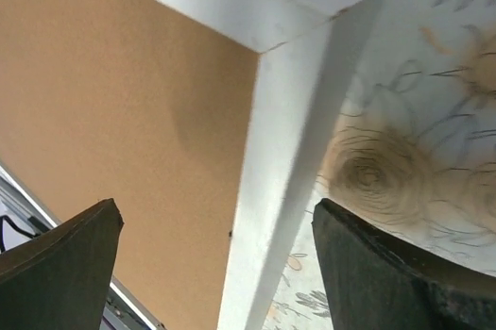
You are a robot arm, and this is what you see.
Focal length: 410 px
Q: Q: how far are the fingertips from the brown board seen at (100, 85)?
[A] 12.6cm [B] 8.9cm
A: B
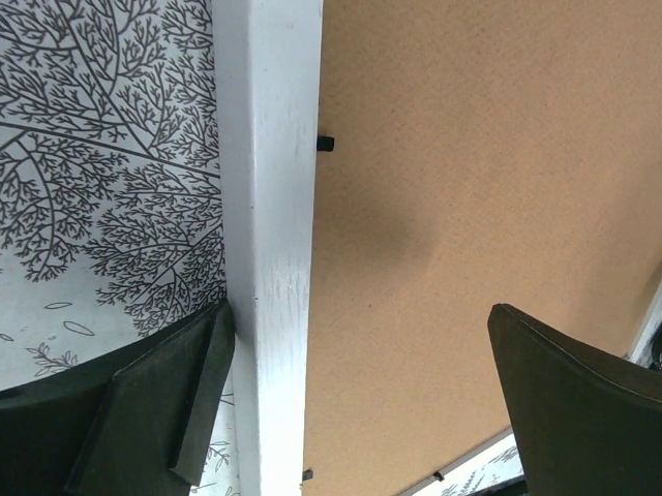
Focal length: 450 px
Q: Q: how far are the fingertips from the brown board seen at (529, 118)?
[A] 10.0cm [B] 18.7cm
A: A
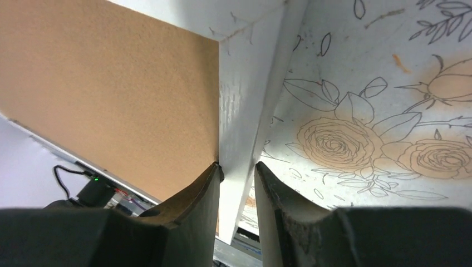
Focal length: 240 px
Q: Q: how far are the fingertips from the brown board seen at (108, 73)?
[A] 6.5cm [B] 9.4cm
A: B
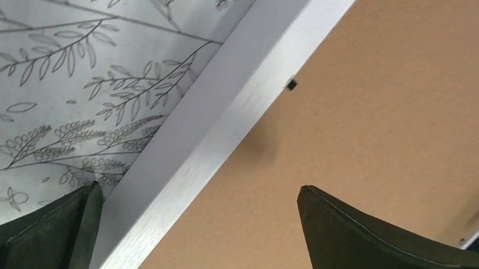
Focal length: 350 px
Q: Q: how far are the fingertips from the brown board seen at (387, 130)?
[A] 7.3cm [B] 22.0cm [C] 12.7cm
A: C
